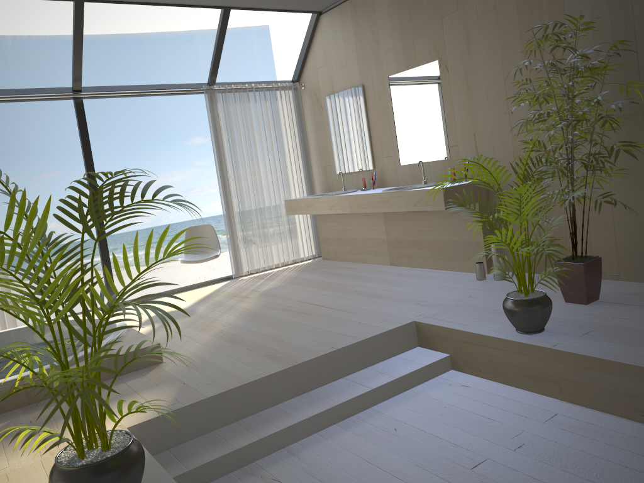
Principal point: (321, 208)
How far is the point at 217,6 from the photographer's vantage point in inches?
212

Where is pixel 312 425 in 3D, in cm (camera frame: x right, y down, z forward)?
(-5, 109, 279)

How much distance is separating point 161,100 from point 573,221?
14.0 meters

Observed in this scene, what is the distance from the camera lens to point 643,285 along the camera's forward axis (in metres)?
3.62

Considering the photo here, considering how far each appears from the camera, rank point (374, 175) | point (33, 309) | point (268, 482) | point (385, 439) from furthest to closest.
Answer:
point (33, 309) > point (374, 175) > point (385, 439) > point (268, 482)

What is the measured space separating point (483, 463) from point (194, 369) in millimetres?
1697

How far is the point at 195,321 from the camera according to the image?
443cm

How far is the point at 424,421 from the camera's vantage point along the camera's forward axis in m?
2.77

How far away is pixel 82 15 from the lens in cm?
480

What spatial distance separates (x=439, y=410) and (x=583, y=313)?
3.56 ft

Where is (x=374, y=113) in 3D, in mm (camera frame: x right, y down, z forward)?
(530, -955, 5622)

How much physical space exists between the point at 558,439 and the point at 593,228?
1.95 meters

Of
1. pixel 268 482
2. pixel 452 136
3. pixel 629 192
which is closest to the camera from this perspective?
pixel 268 482

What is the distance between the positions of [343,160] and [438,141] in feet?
4.59

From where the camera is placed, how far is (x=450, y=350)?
336 cm

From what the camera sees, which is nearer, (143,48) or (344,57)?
(344,57)

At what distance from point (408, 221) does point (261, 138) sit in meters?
1.99

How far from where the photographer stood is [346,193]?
18.5ft

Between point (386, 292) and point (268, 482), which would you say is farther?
point (386, 292)

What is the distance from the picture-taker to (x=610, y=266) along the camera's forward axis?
3.86m

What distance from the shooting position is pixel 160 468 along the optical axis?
2.13 metres

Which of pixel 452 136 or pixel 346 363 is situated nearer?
pixel 346 363

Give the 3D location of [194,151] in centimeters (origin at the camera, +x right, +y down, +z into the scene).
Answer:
(-365, -161, 1598)
